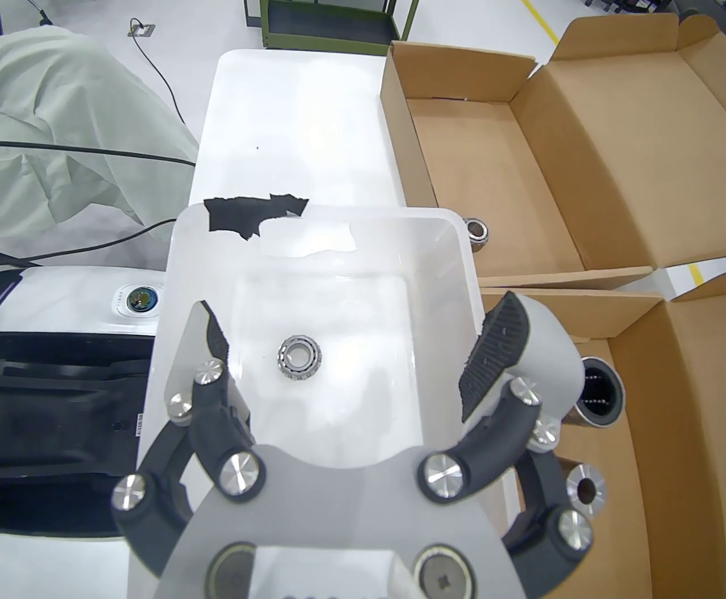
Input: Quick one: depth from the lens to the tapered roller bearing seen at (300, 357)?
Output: Roughly 23.3 cm.
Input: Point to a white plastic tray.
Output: (319, 211)
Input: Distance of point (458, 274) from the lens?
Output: Roughly 18.7 cm.
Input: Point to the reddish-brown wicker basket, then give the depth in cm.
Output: Not in view.
